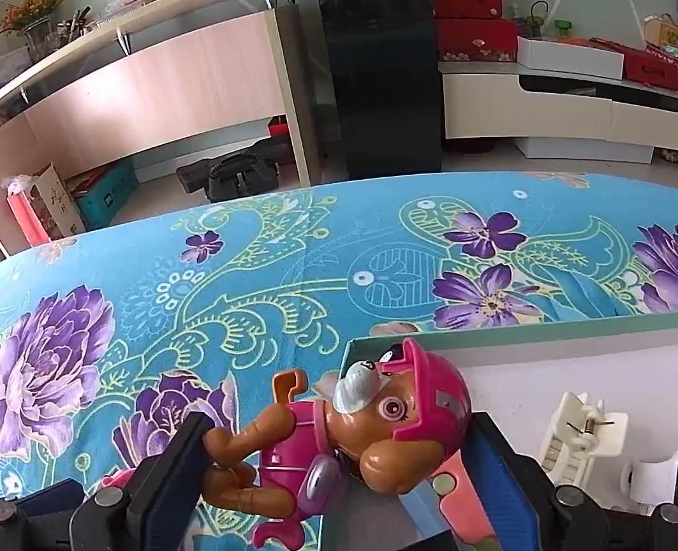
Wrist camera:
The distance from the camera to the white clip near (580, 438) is 5.1 in.
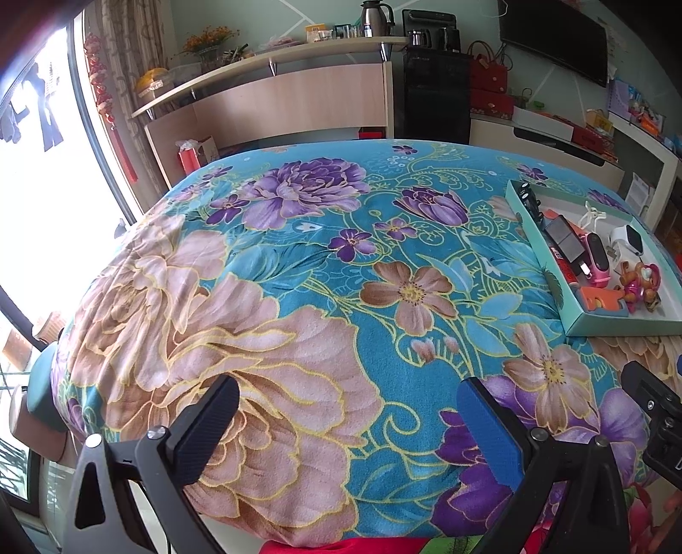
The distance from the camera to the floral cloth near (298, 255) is 9.6 in.
